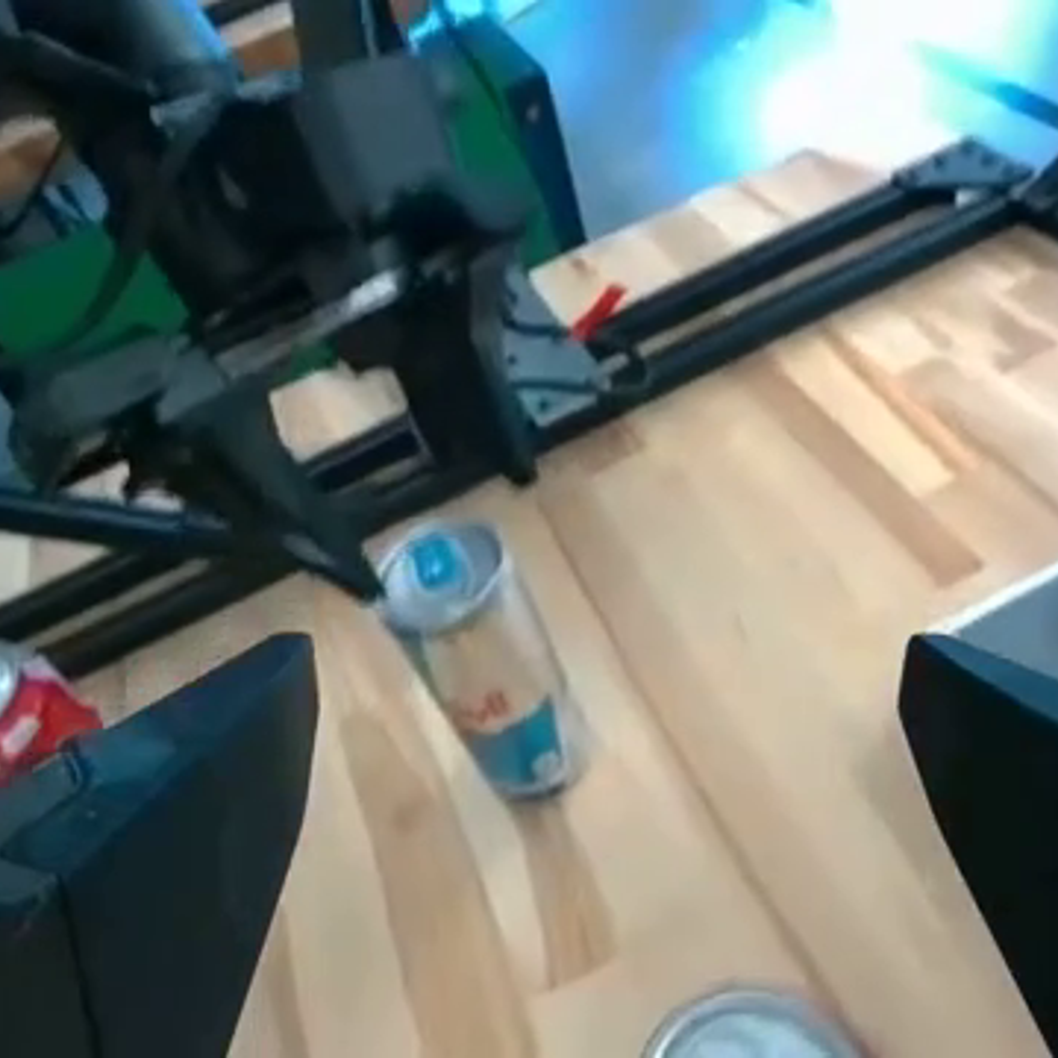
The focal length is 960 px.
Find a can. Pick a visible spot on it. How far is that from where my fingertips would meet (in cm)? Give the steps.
Where the fingertips would meet: pixel (639, 687), depth ~ 10.9 cm
Can: pixel (462, 618), depth ~ 33.0 cm
Forward = object depth - fingertip depth = 33.0 - 10.9 = 22.1 cm
Right of the fingertips ~ -3.9 cm
Down from the fingertips ~ 1.4 cm
Total distance = sqrt(forward**2 + right**2 + down**2) = sqrt(22.1**2 + (-3.9)**2 + 1.4**2) = 22.5 cm
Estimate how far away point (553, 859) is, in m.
0.400
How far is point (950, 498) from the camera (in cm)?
46.6
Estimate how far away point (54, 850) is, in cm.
6.1
